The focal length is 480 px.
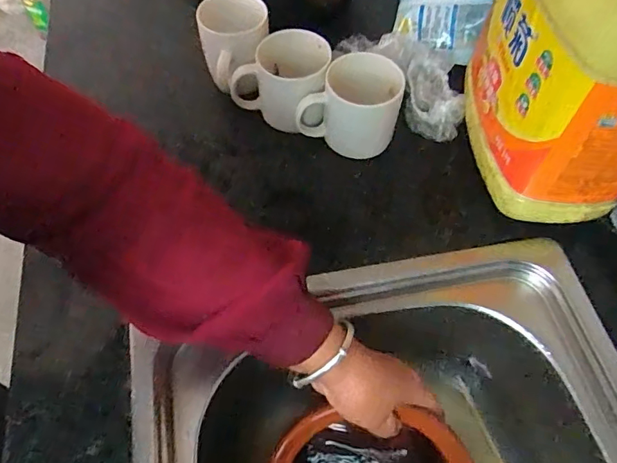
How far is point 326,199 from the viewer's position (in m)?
0.499

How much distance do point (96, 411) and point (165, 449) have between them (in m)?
0.061

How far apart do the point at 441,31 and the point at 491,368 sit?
37.5 cm

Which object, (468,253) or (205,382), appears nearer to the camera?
(205,382)

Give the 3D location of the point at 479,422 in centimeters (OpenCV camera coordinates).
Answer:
(17.6, 19.7, 49.6)

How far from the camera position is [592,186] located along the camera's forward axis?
395mm

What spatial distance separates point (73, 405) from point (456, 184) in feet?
1.308

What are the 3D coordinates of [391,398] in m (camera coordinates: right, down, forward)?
(0.064, 0.129, 0.371)

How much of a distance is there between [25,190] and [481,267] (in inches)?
14.35

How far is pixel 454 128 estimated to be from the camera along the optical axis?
0.507m

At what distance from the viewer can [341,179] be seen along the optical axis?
0.508 m

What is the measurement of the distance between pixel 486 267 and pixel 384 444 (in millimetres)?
204

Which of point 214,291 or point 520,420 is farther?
point 520,420

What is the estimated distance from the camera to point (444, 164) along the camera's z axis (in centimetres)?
50.2

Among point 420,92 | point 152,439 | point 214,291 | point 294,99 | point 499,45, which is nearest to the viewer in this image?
point 214,291

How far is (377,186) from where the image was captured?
1.649ft

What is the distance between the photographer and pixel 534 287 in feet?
1.432

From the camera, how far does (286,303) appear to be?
1.070 ft

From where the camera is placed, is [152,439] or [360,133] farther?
[360,133]

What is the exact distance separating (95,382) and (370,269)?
0.247 meters

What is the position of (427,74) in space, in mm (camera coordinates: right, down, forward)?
(132, -174, 531)

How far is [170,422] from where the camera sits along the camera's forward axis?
37.8 centimetres

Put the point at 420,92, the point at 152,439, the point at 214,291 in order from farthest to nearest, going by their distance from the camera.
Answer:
the point at 420,92
the point at 152,439
the point at 214,291
